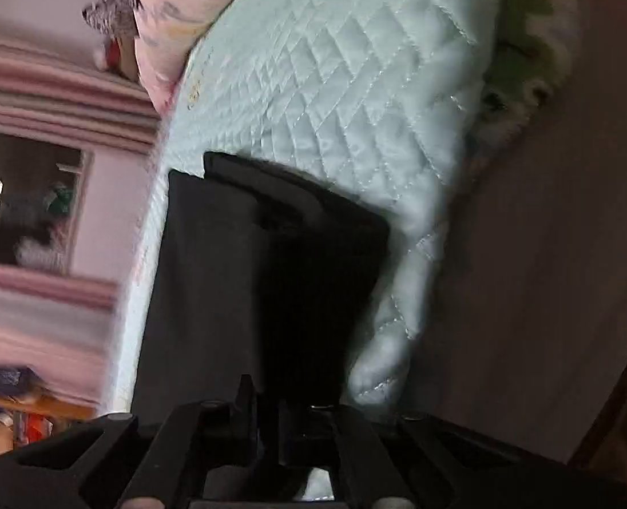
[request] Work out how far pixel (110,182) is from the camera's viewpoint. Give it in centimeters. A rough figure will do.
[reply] 261 centimeters
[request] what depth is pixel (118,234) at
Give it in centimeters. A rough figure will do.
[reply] 264 centimeters
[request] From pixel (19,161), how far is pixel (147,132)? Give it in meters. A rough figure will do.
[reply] 1.08 meters
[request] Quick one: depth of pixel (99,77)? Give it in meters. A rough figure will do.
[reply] 2.21 meters
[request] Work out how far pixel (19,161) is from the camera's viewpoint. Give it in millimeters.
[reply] 2460 millimeters
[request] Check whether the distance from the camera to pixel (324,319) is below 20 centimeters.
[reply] yes
